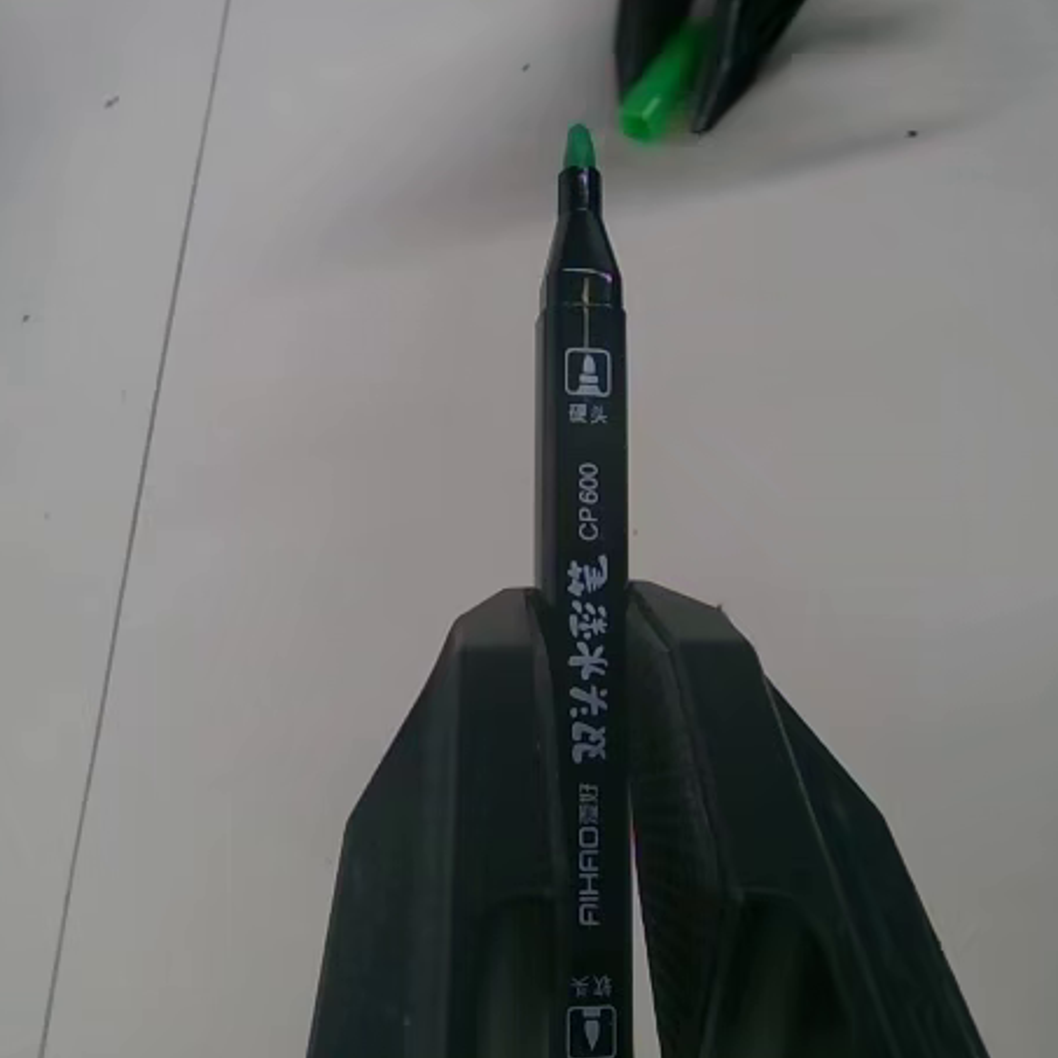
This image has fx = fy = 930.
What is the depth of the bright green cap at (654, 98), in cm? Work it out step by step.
Actual size ≈ 3.1 cm
Edges: (630, 137), (699, 29)
Apparent size = √((699 − 630)² + (137 − 29)²) = 128 px
Depth = focal length × actual size ÷ apparent size = 930 × 3.1 ÷ 128 = 22.5 cm
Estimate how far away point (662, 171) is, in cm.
24.1
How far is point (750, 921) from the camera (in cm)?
6.0
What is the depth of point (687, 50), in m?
0.231
